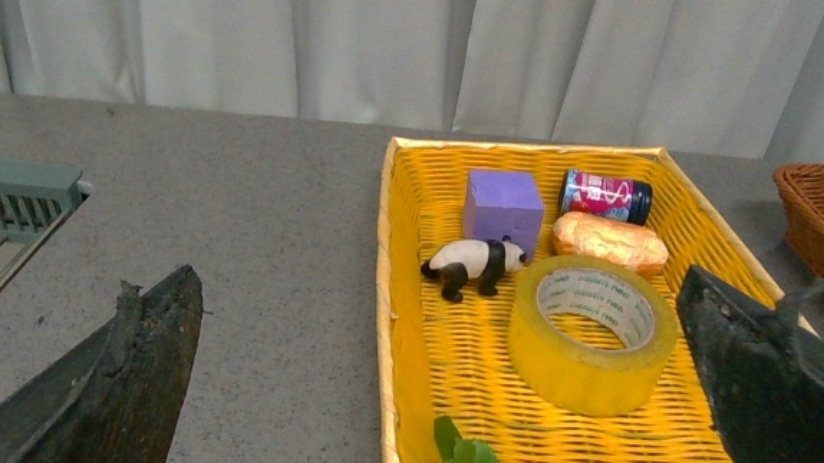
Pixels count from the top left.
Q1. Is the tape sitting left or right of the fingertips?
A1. right

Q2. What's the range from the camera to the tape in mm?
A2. 371

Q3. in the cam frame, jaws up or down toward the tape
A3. down

